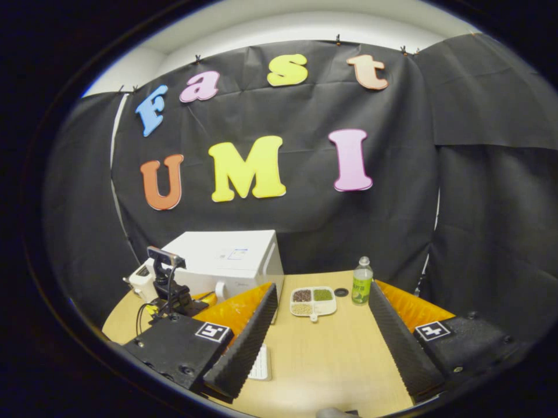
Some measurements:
Using depth, how far is the bottle at column 361, row 282 from point column 432, row 259? Give it in m. Use a full sentence.
The distance separating the bottle at column 361, row 282 and point column 432, row 259 is roughly 0.585 meters.

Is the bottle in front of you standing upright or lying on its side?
The bottle is standing upright.

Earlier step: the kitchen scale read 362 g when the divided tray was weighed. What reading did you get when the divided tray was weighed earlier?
The scale read 362 g.

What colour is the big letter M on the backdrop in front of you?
The letter M is yellow.

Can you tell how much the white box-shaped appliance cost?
No, I can't tell its price from what I can see.

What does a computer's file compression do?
It encodes data so that a file takes up less storage space.

